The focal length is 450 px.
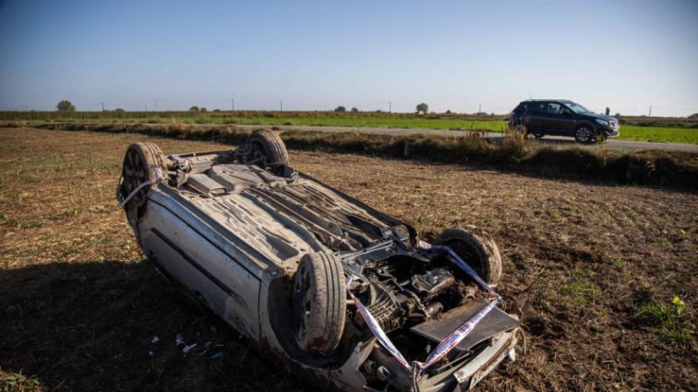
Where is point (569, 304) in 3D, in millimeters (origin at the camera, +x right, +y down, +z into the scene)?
(2222, 1095, 4480)

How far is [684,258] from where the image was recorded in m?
5.57

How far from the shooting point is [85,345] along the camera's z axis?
12.7 feet

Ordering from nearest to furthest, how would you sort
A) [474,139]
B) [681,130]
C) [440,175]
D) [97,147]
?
[440,175]
[474,139]
[97,147]
[681,130]

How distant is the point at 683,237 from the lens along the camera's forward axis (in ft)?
20.6

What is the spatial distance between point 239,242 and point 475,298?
1.92 metres

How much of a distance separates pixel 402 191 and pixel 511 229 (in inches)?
115

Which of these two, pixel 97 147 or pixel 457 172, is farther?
pixel 97 147

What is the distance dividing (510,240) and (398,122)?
29.2 metres

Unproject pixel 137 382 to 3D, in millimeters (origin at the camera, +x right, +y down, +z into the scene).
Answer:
(-1607, 1424, 3383)

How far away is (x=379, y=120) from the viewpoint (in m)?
38.0

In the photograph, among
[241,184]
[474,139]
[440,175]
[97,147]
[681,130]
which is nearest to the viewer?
[241,184]

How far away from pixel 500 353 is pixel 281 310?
157 cm

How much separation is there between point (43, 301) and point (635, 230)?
774 cm

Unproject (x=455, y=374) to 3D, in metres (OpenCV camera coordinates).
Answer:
(0.67, 1.12, 2.78)

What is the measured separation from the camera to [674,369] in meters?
3.50

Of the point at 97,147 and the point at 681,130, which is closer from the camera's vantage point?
the point at 97,147

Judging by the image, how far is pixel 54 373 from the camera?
3490 mm

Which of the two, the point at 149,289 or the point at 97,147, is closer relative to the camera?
the point at 149,289

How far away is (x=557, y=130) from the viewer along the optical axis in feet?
53.7

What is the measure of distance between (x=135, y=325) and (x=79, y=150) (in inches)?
666

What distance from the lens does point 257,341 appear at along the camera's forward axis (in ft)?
10.8

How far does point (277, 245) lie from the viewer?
12.1 feet
